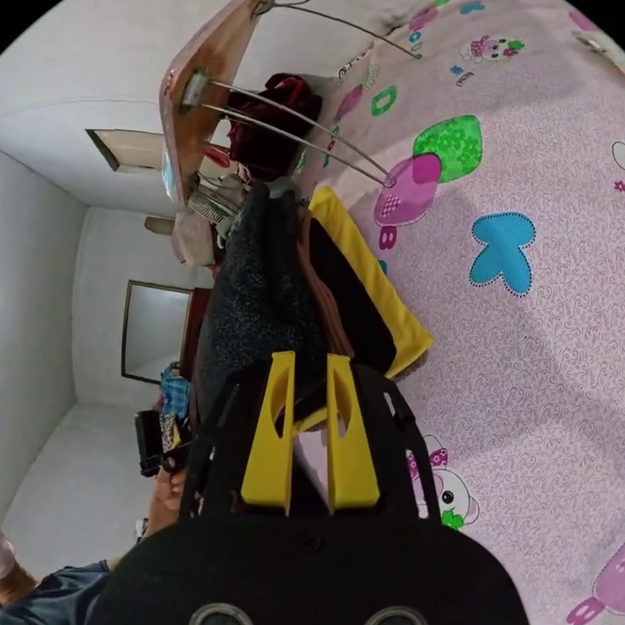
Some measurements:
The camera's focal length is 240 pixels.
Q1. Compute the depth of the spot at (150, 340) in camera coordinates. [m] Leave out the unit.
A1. 3.917

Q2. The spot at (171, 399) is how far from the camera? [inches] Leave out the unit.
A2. 140.3

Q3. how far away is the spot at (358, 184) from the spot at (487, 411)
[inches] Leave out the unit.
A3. 18.2

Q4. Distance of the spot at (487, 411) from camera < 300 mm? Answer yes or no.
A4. yes

